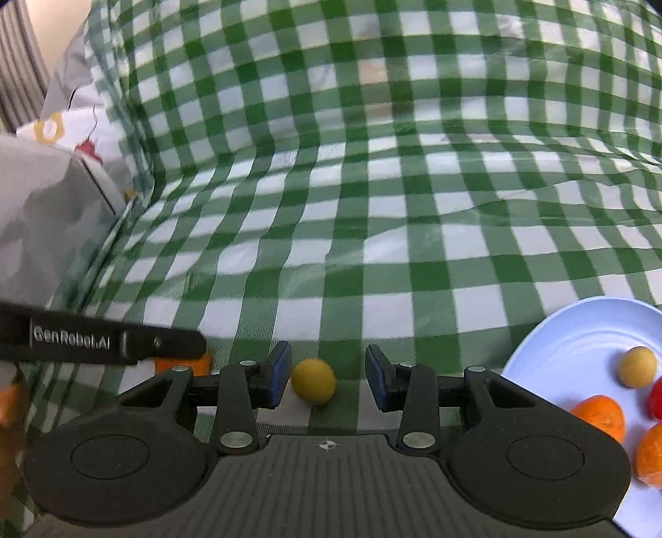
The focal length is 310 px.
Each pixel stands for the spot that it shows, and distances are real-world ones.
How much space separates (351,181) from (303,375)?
0.677ft

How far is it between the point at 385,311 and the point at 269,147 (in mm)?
287

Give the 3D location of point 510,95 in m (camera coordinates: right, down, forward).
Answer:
(0.227, -0.226, 0.286)

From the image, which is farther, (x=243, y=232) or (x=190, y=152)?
(x=190, y=152)

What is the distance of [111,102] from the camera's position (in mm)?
303

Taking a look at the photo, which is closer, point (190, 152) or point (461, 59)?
point (461, 59)

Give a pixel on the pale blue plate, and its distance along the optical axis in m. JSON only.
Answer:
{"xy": [579, 343], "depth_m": 0.139}

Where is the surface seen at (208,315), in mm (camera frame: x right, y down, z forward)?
(-92, 29, 225)

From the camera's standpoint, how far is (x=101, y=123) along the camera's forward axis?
0.319 m

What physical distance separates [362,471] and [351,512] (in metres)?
0.010

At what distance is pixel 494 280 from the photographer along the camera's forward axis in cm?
18.9

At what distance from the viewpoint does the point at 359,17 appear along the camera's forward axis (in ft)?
0.850

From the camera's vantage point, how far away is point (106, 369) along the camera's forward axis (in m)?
0.202

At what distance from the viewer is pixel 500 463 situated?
4.4cm

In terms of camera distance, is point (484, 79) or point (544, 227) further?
point (484, 79)

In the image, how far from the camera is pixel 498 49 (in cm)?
25.1

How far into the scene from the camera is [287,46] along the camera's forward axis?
0.957ft

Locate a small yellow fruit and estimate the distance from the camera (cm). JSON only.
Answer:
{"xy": [313, 381], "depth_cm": 15.6}

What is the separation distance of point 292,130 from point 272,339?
0.276m
